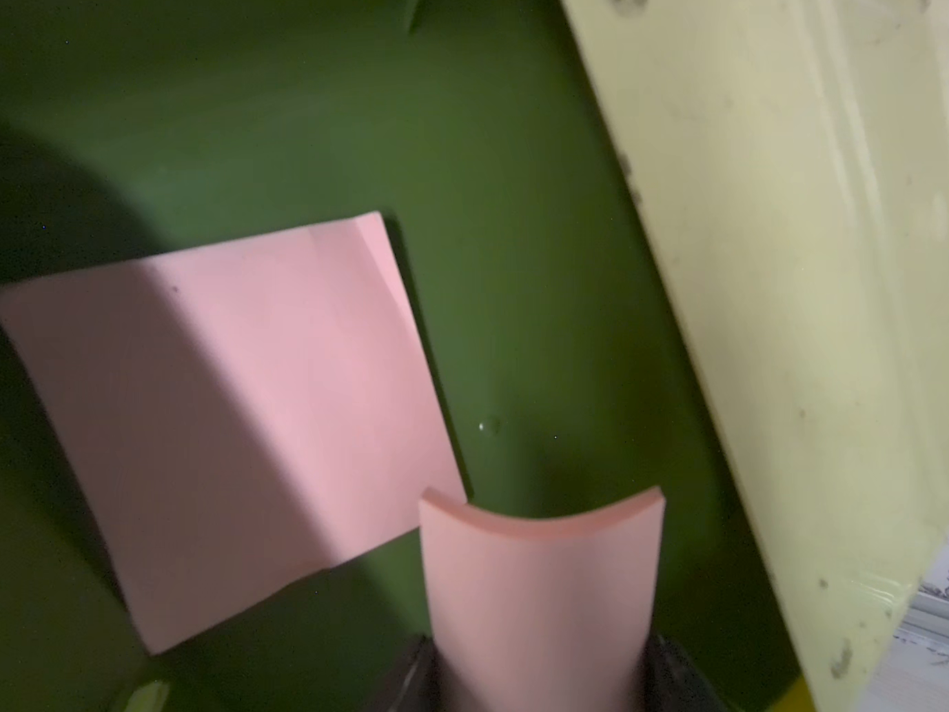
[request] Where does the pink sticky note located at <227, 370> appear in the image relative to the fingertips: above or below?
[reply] Above.
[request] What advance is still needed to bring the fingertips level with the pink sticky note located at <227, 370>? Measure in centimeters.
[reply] 4 centimeters.
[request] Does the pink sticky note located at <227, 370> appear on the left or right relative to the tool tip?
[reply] Left.
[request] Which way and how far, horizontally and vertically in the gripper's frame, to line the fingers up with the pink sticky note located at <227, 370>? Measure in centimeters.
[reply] Left by 7 centimeters, up by 4 centimeters.
